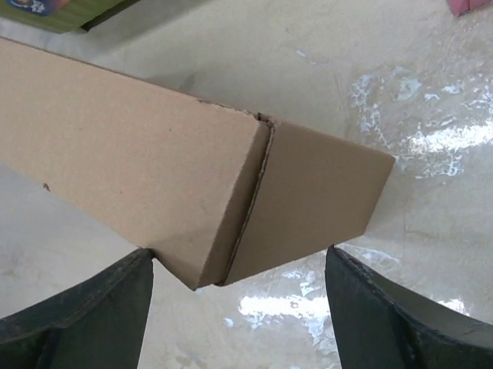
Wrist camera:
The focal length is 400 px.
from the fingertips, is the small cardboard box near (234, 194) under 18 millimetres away no
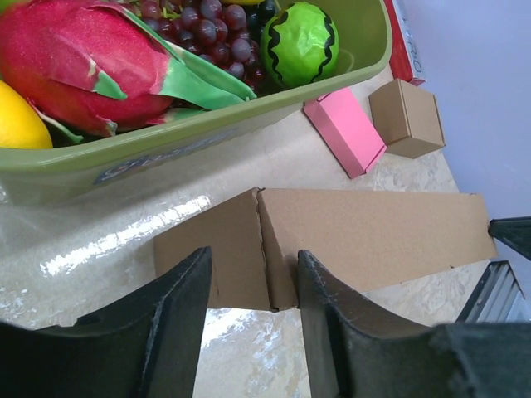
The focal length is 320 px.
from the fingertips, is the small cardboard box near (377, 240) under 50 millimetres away no
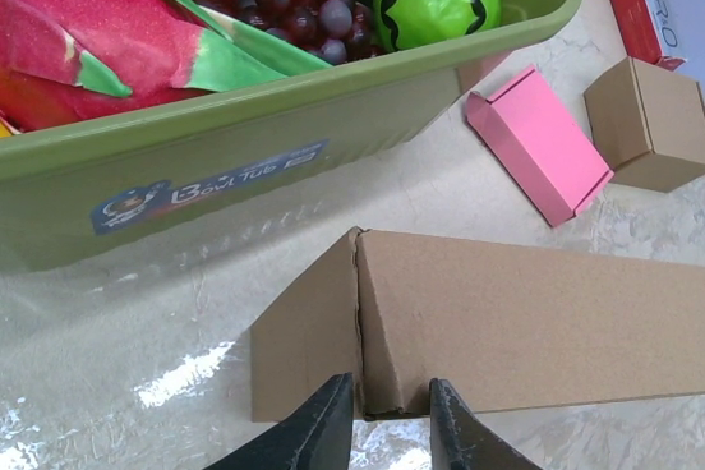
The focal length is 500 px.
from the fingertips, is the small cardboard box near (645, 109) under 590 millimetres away yes
